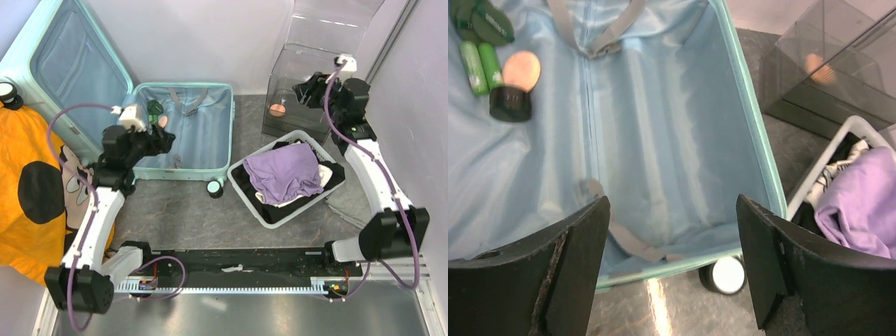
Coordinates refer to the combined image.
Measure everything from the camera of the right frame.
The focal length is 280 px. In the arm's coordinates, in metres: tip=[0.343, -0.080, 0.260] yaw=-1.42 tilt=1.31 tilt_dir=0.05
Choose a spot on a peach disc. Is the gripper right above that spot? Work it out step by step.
Peach disc: at (521, 70)
Going straight down, the gripper lands at: (613, 252)
Error right in the picture ~ -0.145 m
Error up in the picture ~ 0.228 m
Picture right, in the arm's axes = (cos(yaw), sin(yaw)) = (cos(-1.42), sin(-1.42)) = (0.150, -0.989)
Picture up, in the arm's axes = (-sin(yaw), cos(yaw)) = (0.989, 0.150)
Move = error right * picture right + error up * picture up = -0.145 * (0.150, -0.989) + 0.228 * (0.989, 0.150) = (0.204, 0.178) m
Goal = tip + move = (0.343, -0.080) + (0.204, 0.178) = (0.547, 0.098) m
Distance to move = sqrt(0.204**2 + 0.178**2) = 0.271 m
Lined up (within 0.02 m)? 0.271 >= 0.02, so no
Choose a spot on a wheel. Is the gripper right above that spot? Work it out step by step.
Wheel: at (727, 275)
Going straight down, the gripper lands at: (613, 252)
Error right in the picture ~ 0.150 m
Error up in the picture ~ -0.026 m
Picture right, in the arm's axes = (cos(yaw), sin(yaw)) = (cos(-1.42), sin(-1.42)) = (0.150, -0.989)
Picture up, in the arm's axes = (-sin(yaw), cos(yaw)) = (0.989, 0.150)
Move = error right * picture right + error up * picture up = 0.150 * (0.150, -0.989) + (-0.026) * (0.989, 0.150) = (-0.003, -0.152) m
Goal = tip + move = (0.343, -0.080) + (-0.003, -0.152) = (0.340, -0.232) m
Distance to move = sqrt((-0.003)**2 + (-0.152)**2) = 0.152 m
Lined up (within 0.02 m)? 0.152 >= 0.02, so no
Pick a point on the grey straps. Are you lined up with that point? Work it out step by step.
Grey straps: at (611, 33)
Going straight down, the gripper lands at: (613, 252)
Error right in the picture ~ -0.037 m
Error up in the picture ~ 0.330 m
Picture right, in the arm's axes = (cos(yaw), sin(yaw)) = (cos(-1.42), sin(-1.42)) = (0.150, -0.989)
Picture up, in the arm's axes = (-sin(yaw), cos(yaw)) = (0.989, 0.150)
Move = error right * picture right + error up * picture up = -0.037 * (0.150, -0.989) + 0.330 * (0.989, 0.150) = (0.321, 0.086) m
Goal = tip + move = (0.343, -0.080) + (0.321, 0.086) = (0.664, 0.006) m
Distance to move = sqrt(0.321**2 + 0.086**2) = 0.332 m
Lined up (within 0.02 m)? 0.332 >= 0.02, so no
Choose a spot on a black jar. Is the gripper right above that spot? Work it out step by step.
Black jar: at (509, 104)
Going straight down, the gripper lands at: (613, 252)
Error right in the picture ~ -0.145 m
Error up in the picture ~ 0.166 m
Picture right, in the arm's axes = (cos(yaw), sin(yaw)) = (cos(-1.42), sin(-1.42)) = (0.150, -0.989)
Picture up, in the arm's axes = (-sin(yaw), cos(yaw)) = (0.989, 0.150)
Move = error right * picture right + error up * picture up = -0.145 * (0.150, -0.989) + 0.166 * (0.989, 0.150) = (0.142, 0.168) m
Goal = tip + move = (0.343, -0.080) + (0.142, 0.168) = (0.485, 0.088) m
Distance to move = sqrt(0.142**2 + 0.168**2) = 0.220 m
Lined up (within 0.02 m)? 0.220 >= 0.02, so no
